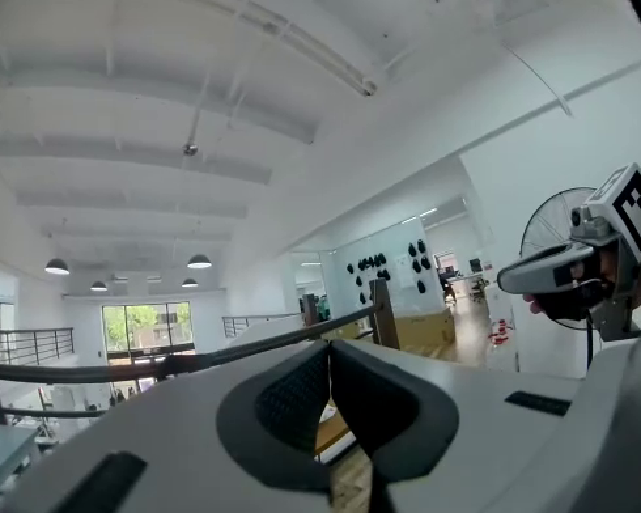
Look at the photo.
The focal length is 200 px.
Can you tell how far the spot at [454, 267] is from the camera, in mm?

5947

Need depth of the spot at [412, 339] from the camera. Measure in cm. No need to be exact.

316

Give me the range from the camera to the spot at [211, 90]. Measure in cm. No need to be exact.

174

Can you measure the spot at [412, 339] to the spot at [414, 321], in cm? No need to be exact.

34

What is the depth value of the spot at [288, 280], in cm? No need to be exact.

417

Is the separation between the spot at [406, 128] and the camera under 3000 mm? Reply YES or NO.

YES

